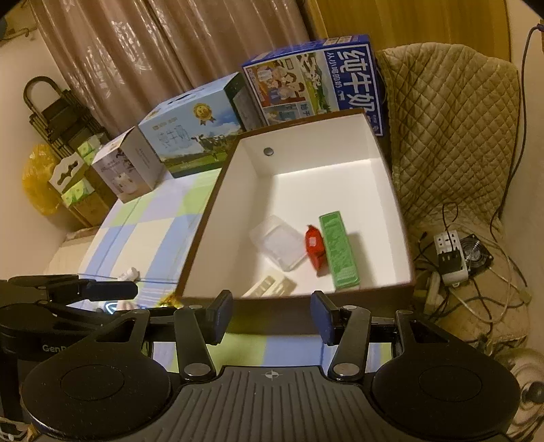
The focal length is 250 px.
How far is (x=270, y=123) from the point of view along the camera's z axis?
58.2 cm

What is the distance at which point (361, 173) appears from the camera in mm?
454

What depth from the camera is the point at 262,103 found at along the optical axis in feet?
1.758

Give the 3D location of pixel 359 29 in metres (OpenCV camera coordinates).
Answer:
(0.193, -0.456, 0.399)

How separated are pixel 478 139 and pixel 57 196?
2085 millimetres

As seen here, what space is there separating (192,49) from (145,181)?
3.444 feet

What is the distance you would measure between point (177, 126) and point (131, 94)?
1341 mm

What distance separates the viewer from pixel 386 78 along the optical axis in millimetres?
420

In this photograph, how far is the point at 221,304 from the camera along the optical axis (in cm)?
11.2

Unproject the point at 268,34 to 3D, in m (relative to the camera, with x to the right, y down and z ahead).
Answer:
(-0.018, -1.062, 1.035)

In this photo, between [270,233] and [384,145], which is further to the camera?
[384,145]

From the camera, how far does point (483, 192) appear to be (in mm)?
551

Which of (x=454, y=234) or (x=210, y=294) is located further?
(x=454, y=234)

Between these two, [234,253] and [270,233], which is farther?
[270,233]

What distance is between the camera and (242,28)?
41.21 inches

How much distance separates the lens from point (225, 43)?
1.126 m

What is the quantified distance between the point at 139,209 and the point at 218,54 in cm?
108.1
